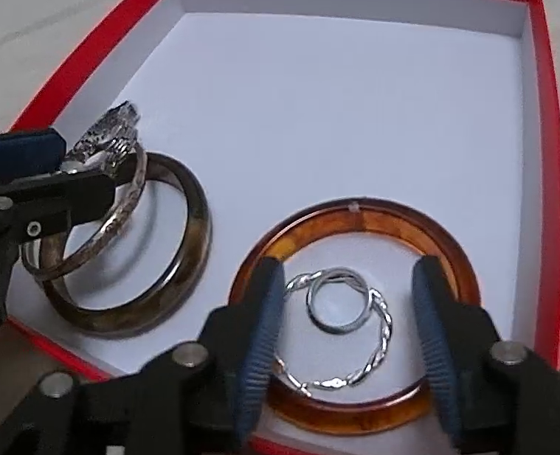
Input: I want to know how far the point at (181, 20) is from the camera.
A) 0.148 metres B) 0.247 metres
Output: B) 0.247 metres
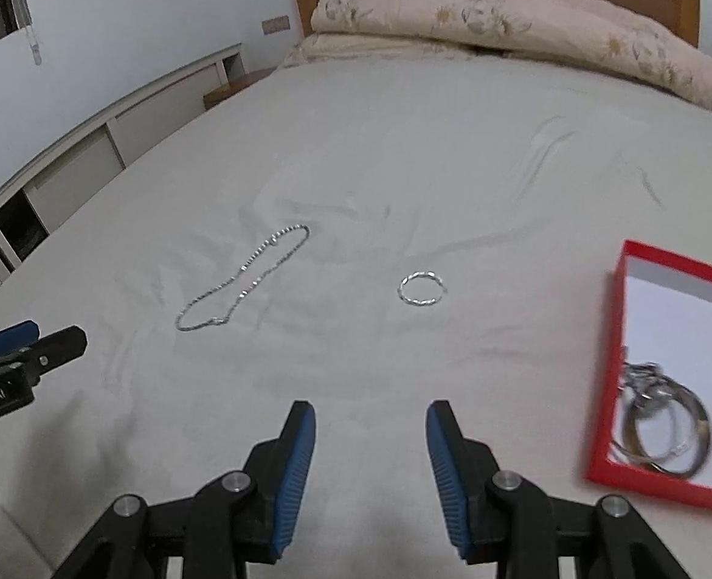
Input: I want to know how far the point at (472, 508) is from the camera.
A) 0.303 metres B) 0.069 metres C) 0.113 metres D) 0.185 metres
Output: B) 0.069 metres
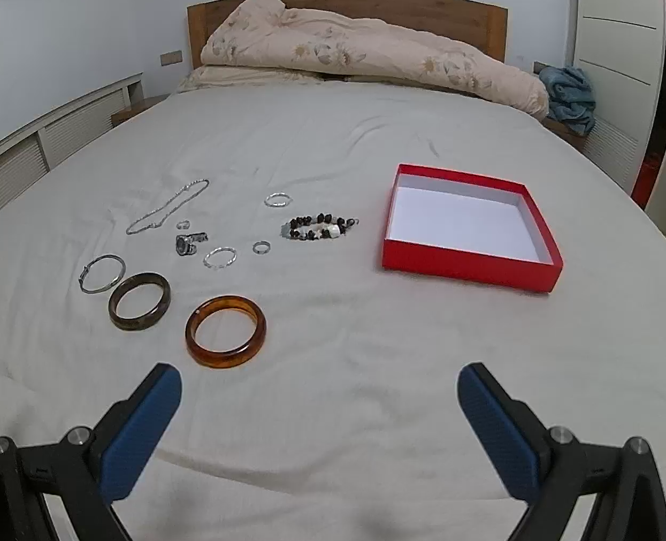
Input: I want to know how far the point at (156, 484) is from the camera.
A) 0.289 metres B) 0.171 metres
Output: B) 0.171 metres
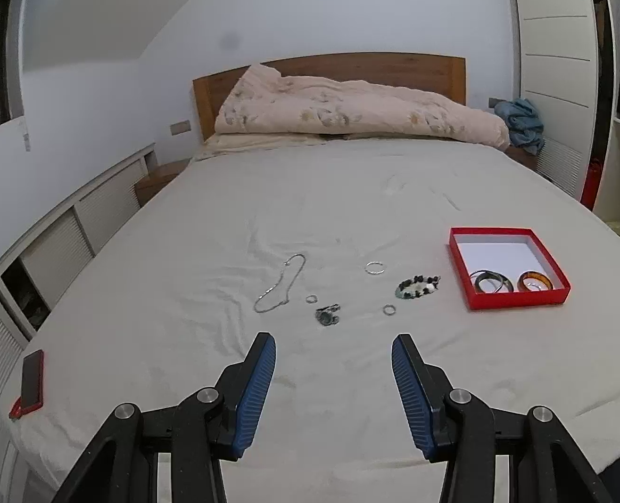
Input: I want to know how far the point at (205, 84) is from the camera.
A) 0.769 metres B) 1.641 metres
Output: B) 1.641 metres
